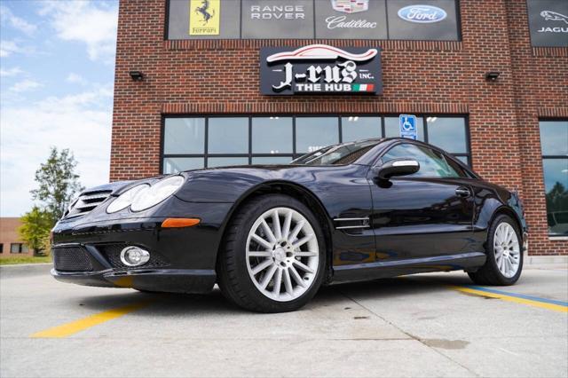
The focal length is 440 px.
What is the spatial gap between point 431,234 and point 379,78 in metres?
6.99

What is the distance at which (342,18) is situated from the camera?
34.0 ft

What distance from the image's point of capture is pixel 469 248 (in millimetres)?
3816

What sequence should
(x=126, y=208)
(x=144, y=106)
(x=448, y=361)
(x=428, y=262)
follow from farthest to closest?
1. (x=144, y=106)
2. (x=428, y=262)
3. (x=126, y=208)
4. (x=448, y=361)

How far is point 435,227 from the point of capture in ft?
11.5

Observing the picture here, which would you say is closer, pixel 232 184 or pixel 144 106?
pixel 232 184

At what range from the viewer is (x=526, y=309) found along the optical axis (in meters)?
2.78

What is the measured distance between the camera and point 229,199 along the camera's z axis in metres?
2.62

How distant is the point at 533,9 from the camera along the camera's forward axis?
10914mm

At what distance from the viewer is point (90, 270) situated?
2658 mm

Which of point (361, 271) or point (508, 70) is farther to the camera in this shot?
point (508, 70)

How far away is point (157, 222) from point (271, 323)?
0.84 m

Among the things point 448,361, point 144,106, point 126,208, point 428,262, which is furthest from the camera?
point 144,106

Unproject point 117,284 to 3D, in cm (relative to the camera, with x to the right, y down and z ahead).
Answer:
(-96, 55, 256)

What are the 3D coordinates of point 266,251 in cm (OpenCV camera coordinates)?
(-10, 38, 269)

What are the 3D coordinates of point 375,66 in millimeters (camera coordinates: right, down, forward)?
(2029, -2696, 9820)

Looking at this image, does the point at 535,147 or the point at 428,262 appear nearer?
the point at 428,262

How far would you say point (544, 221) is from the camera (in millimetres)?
10016

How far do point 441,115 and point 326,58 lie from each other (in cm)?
298

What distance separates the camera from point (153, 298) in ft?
11.0

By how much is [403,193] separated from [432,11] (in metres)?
8.72

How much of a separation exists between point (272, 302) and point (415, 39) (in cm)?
932

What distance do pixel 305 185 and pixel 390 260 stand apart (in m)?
0.87
